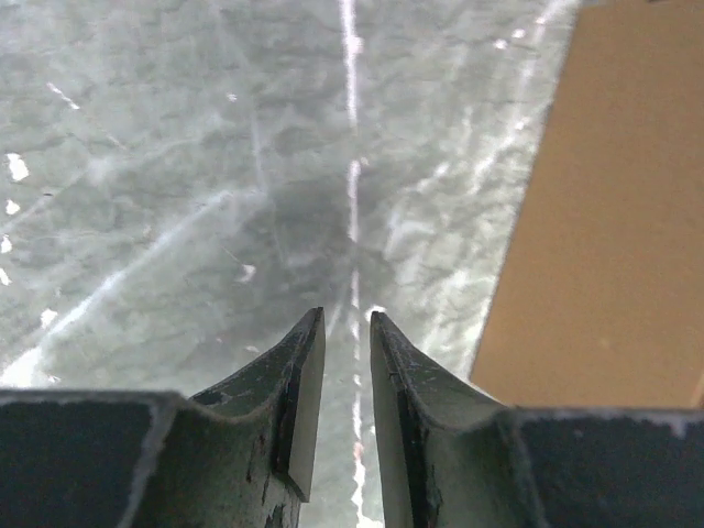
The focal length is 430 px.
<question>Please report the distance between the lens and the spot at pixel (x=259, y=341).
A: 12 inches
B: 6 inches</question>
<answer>B</answer>
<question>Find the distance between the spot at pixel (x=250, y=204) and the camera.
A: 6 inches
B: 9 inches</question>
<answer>A</answer>
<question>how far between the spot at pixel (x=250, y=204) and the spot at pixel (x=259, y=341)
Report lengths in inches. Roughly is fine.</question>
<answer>2 inches</answer>
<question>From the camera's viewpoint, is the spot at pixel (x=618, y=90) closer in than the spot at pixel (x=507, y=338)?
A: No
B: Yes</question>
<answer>B</answer>
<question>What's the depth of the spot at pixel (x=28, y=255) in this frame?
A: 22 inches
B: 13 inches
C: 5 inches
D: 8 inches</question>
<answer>C</answer>
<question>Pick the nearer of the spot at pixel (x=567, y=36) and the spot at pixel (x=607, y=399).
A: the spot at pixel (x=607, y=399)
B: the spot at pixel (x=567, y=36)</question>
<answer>A</answer>
